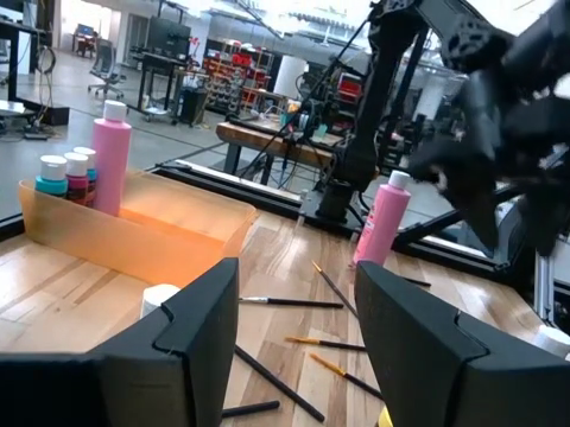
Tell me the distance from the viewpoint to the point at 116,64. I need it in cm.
About 430.0 cm.

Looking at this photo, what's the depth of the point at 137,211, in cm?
It's roughly 62.2 cm from the lens.

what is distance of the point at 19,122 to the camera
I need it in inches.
Approximately 127.6 in.

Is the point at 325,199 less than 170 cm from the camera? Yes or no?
Yes

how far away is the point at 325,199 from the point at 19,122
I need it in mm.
Straight line: 3543 mm.

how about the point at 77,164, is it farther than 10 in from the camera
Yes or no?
Yes

